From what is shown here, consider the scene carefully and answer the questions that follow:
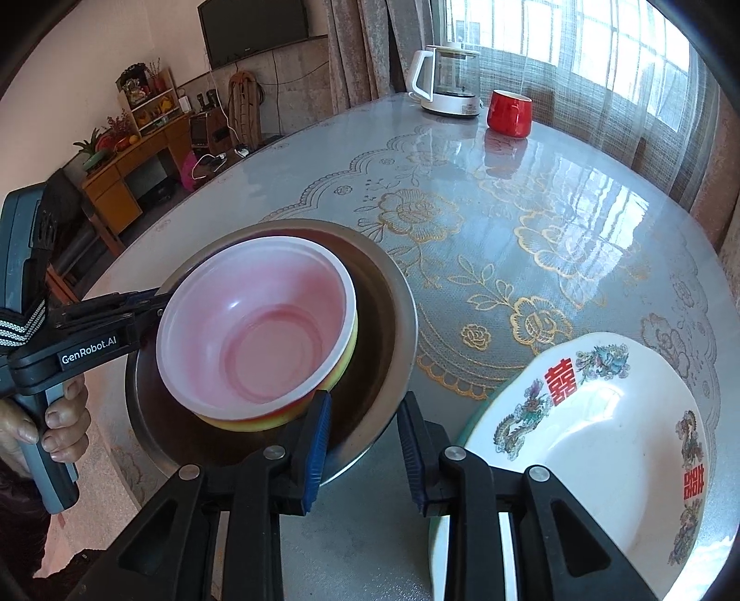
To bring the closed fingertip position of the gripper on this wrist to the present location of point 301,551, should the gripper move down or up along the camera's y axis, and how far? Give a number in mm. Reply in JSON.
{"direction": "down", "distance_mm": 91}

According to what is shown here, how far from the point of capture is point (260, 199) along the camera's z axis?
310 millimetres

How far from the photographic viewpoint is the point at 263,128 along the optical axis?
55.21 inches

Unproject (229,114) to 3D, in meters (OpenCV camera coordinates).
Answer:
(-0.914, -1.409, 1.372)

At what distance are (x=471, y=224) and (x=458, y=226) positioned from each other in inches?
0.59

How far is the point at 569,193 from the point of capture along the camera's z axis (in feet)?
0.96

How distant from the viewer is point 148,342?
0.463 feet

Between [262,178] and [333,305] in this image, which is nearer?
[333,305]

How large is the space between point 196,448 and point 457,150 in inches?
18.36

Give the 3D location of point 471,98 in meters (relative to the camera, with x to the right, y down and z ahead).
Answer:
(0.222, -0.466, 0.421)

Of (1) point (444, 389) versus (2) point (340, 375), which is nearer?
(2) point (340, 375)

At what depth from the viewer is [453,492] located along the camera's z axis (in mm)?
65

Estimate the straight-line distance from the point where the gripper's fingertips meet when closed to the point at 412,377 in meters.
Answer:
0.05

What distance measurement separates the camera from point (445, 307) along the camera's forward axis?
200 mm

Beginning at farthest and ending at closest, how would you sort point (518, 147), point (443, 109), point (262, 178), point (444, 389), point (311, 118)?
1. point (311, 118)
2. point (443, 109)
3. point (518, 147)
4. point (262, 178)
5. point (444, 389)

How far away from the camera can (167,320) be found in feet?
0.45

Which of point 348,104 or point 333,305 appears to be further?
point 348,104

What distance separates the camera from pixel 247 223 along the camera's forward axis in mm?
282

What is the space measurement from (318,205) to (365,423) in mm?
248

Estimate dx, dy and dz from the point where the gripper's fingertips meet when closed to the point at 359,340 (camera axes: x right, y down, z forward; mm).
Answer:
(-4, -28, 12)

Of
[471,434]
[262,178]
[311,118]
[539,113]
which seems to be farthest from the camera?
[311,118]

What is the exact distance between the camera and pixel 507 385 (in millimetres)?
113

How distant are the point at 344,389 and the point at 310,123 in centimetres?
164.8

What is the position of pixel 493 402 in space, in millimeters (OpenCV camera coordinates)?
(55, 34, 109)

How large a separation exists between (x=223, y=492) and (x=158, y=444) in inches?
3.44

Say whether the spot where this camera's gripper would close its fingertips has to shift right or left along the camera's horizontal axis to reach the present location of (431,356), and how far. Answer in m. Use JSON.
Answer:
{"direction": "right", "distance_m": 0.043}

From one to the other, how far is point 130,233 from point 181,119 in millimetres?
1104
